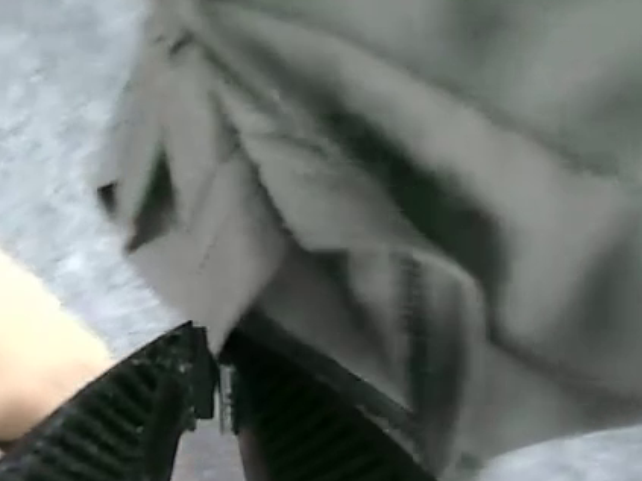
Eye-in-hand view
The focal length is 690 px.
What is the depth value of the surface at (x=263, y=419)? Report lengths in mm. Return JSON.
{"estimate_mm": 108}
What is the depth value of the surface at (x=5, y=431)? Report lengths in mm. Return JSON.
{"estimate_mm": 194}
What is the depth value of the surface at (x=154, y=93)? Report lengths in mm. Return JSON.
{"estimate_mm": 129}
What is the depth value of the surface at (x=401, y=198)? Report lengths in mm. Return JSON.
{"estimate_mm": 132}
